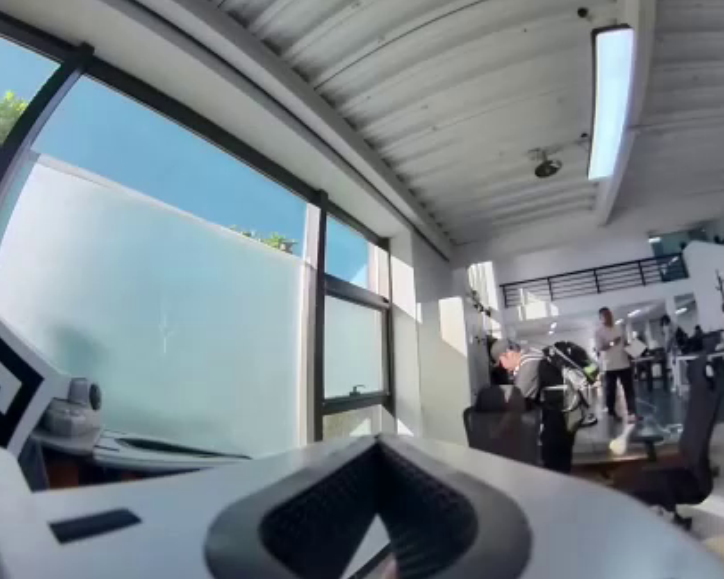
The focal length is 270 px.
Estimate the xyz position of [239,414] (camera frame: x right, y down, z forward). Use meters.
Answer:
(-0.619, 0.617, 1.217)

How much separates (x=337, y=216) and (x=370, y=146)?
0.573 meters

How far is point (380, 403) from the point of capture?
6.963ft

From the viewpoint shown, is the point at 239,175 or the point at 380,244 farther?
the point at 380,244

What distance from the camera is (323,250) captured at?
1774 millimetres

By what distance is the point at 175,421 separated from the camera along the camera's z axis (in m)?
0.970

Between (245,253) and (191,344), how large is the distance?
55.4cm

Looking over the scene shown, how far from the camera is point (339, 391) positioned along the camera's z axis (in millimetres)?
1777

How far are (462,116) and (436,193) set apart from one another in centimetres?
85.2

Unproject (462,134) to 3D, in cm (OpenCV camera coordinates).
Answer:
(69.4, -110.4, 168.1)

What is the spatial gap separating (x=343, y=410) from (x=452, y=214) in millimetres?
2147

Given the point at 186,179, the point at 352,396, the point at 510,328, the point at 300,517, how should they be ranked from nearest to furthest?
the point at 300,517 < the point at 186,179 < the point at 352,396 < the point at 510,328

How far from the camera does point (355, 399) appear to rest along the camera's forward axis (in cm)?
183.2

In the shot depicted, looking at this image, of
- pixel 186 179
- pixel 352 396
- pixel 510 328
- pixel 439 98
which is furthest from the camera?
pixel 510 328

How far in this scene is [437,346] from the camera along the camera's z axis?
205.5cm

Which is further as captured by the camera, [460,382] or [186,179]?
[460,382]

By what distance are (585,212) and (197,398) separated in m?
3.698

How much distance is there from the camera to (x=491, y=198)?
2364 millimetres

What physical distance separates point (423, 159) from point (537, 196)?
1.273 m

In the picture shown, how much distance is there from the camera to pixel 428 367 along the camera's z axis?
2057 millimetres

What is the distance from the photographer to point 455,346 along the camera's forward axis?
77.42 inches

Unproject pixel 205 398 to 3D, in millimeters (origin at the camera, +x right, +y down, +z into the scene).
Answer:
(-727, 493, 1104)

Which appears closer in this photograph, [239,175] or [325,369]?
[239,175]
